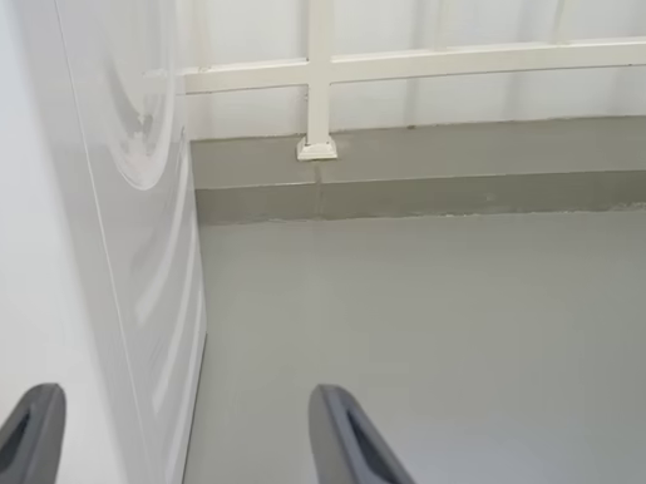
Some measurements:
Operator: Give the depth of the white railing located at (x=557, y=52) relative to the camera.
Robot: ~123.9 cm
Operator: Would you say point (x=217, y=189) is behind point (x=80, y=284), depth-wise, from the camera's view? (Y/N)
Robot: Y
Operator: What depth does the camera see point (x=230, y=108) at?
Robot: ~131.6 cm
Operator: From the camera, how far is point (x=423, y=258)?
Robot: ~105.6 cm
Operator: Where along the depth axis is point (x=607, y=137), counting from the camera?
Robot: ~132.1 cm
